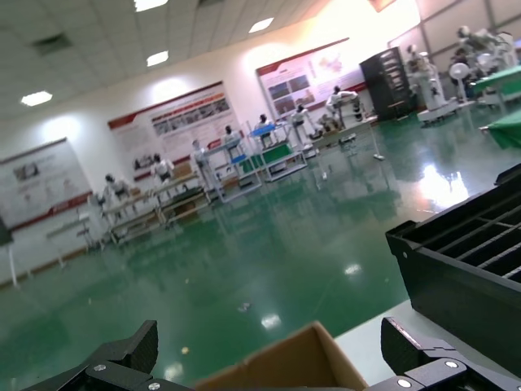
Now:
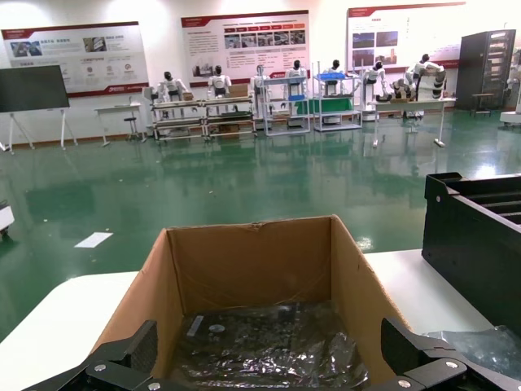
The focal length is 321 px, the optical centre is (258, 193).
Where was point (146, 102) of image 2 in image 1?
[95, 209]
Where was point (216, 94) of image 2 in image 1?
[162, 179]
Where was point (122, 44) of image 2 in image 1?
[55, 163]
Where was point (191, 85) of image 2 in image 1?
[135, 179]
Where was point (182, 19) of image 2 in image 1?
[109, 123]
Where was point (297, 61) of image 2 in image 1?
[228, 126]
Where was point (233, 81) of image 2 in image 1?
[174, 162]
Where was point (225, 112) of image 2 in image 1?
[176, 194]
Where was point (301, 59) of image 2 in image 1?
[231, 123]
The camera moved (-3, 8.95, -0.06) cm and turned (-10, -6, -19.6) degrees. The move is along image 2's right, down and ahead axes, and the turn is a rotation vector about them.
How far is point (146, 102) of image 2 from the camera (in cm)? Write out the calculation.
In image 1: (95, 209)
Lens distortion: small
Without the rotation = (95, 209) rotated by (10, 6, 19.6) degrees = (145, 105)
Parallax in y = 105 - 102 = 3 px, too small to triangulate
Depth by eye ≈ 668.7 cm
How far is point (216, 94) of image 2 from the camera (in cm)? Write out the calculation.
In image 1: (162, 179)
Lens distortion: small
Without the rotation = (162, 179) rotated by (10, 6, 19.6) degrees = (214, 98)
Parallax in y = 98 - 94 = 4 px, too small to triangulate
Depth by eye ≈ 647.7 cm
